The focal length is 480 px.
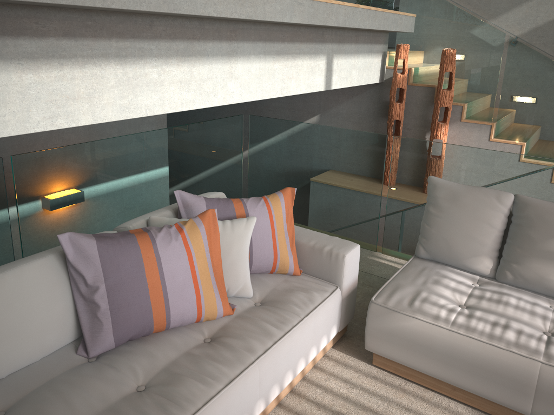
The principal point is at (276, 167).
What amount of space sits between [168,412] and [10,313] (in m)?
0.72

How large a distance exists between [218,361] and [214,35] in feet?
6.75

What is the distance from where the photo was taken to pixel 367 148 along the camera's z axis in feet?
12.4

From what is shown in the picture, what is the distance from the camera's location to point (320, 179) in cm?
408

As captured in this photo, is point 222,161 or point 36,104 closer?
point 36,104

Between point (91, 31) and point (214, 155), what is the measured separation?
1.87 meters

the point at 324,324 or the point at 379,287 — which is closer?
the point at 324,324

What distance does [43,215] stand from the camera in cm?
291

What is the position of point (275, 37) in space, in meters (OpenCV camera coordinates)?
(-0.01, -1.01, 3.71)

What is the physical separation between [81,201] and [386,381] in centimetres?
214

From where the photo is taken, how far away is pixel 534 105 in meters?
4.94

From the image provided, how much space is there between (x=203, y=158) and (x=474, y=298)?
238 centimetres

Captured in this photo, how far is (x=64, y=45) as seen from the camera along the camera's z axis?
7.53 ft

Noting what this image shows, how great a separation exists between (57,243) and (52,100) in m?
1.13

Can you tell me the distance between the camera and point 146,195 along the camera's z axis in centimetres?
357

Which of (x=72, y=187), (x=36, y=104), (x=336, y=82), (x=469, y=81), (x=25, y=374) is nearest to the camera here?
(x=25, y=374)

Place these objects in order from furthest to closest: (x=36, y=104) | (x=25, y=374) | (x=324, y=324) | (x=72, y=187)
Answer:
(x=72, y=187)
(x=324, y=324)
(x=36, y=104)
(x=25, y=374)

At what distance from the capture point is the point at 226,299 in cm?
222

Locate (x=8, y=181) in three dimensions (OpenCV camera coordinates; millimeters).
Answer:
(-2173, 117, 3868)

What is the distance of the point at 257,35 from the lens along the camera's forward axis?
352 cm

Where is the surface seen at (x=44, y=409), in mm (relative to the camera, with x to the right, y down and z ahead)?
(-802, 836, 1650)

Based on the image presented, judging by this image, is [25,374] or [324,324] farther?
[324,324]

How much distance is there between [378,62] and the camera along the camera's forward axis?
17.9ft
